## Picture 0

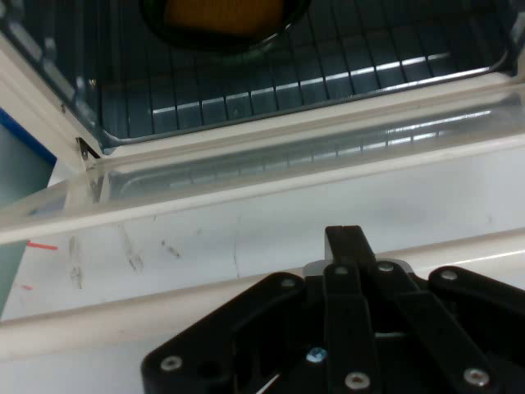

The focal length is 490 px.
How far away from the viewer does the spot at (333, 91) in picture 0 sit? 48.1 centimeters
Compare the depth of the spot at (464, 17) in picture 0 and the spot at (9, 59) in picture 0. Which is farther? the spot at (464, 17) in picture 0
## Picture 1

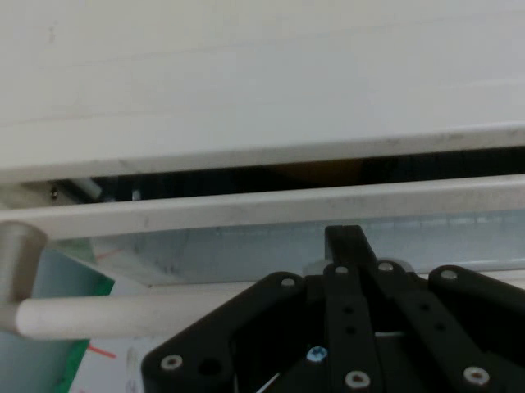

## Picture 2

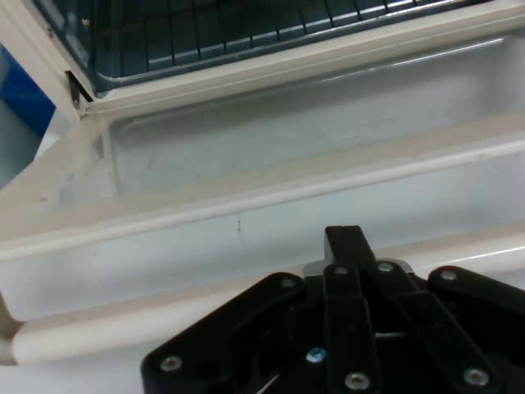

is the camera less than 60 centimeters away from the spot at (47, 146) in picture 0 yes
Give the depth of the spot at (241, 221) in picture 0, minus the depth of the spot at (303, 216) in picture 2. 7.8 centimeters
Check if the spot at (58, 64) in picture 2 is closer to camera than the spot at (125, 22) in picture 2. yes
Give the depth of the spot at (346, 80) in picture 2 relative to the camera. 46.8 centimeters
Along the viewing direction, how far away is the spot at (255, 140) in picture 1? 20.8 centimeters
